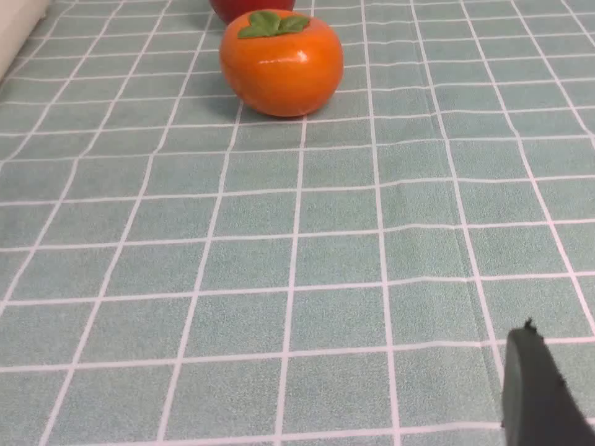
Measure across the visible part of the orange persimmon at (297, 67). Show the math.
True span ≈ 8.4 cm
Edges: (220, 46), (341, 79)
Span in pixels = sqrt((341 - 220)^2 + (79 - 46)^2) = 125 px
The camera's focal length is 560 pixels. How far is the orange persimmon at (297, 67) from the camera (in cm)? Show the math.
Distance from the camera = focal length * true span / span in pixels = 560 * 8.4 / 125 = 37.6 cm
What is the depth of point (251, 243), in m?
0.33
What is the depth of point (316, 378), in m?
0.26
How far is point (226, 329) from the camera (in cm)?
28.2
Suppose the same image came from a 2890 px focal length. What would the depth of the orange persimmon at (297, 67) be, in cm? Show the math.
Distance from the camera = focal length * true span / span in pixels = 2890 * 8.4 / 125 = 194.2 cm
